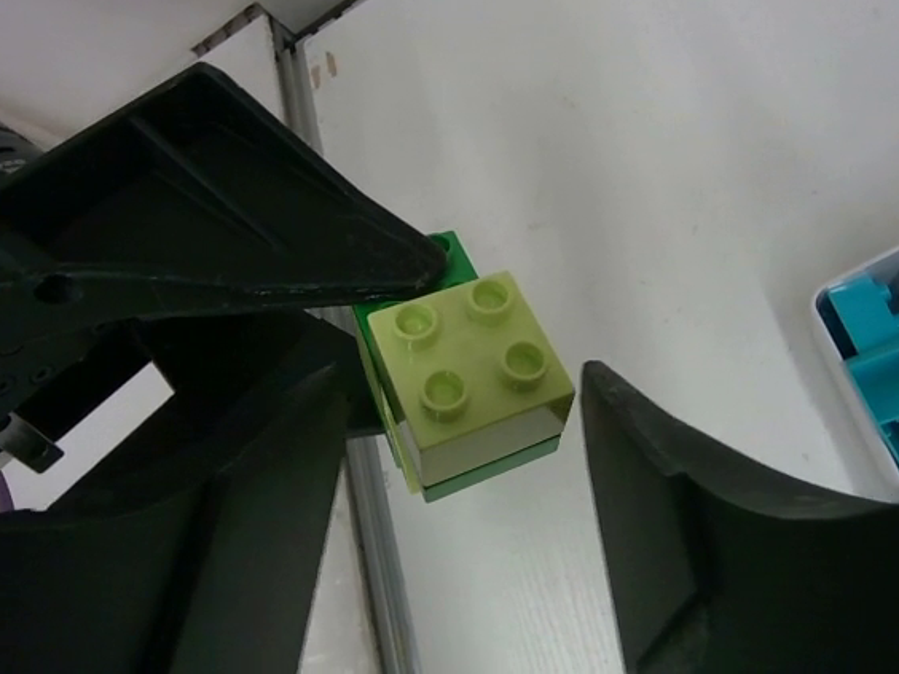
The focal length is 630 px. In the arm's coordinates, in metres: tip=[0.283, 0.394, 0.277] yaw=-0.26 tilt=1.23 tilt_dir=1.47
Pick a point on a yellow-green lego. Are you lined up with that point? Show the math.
Yellow-green lego: at (474, 378)
Going straight down, the gripper lands at: (464, 377)
Error right in the picture ≈ 0.015 m
Error up in the picture ≈ -0.006 m
Picture right, in the arm's axes = (cos(yaw), sin(yaw)) = (cos(-0.26), sin(-0.26)) = (0.966, -0.257)
Picture up, in the arm's axes = (-sin(yaw), cos(yaw)) = (0.257, 0.966)
Move = error right · picture right + error up · picture up = 0.015 · (0.966, -0.257) + (-0.006) · (0.257, 0.966) = (0.013, -0.010) m
New position = tip + move = (0.283, 0.394) + (0.013, -0.010) = (0.296, 0.384) m
Length of the move = √(0.013² + (-0.010)²) = 0.016 m
Lined up (within 0.02 m)? 0.016 < 0.02, so yes
